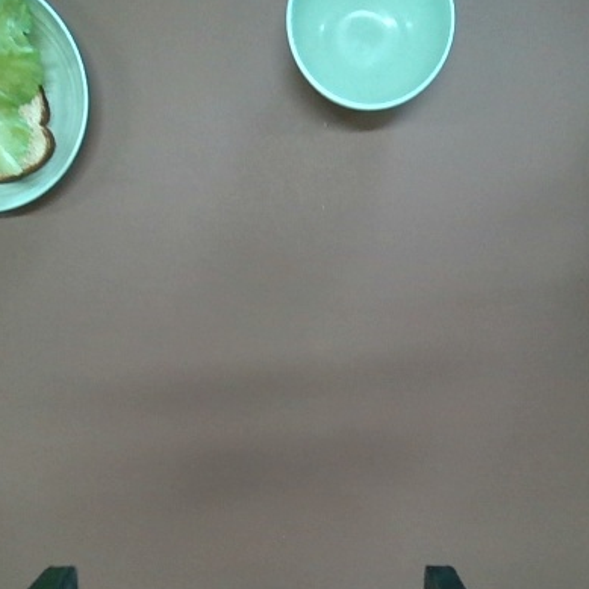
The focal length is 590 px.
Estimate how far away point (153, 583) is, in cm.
61.4
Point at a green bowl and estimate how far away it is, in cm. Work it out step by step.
Location: (370, 47)
Edge pixels: (291, 49), (448, 49)
Size in pixels = 448 - 291 = 157 px
Physical size ~ 12.8 cm
Depth = focal length * physical size / size in pixels = 590 * 12.8 / 157 = 48.1 cm
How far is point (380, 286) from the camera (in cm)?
55.7
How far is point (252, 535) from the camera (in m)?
0.604
